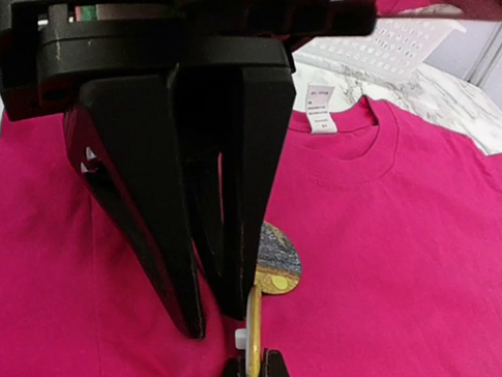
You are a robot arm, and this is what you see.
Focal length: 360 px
<question>If the clothing at (427, 324) were knocked straight sideways toward the closer of the photo's left and right edges, which edge would it head for, right or left?</question>
<answer>right</answer>
<question>Viewed in portrait after a clockwise quarter-turn, does the clothing at (427, 324) lie toward the top or bottom?</question>
<answer>bottom</answer>
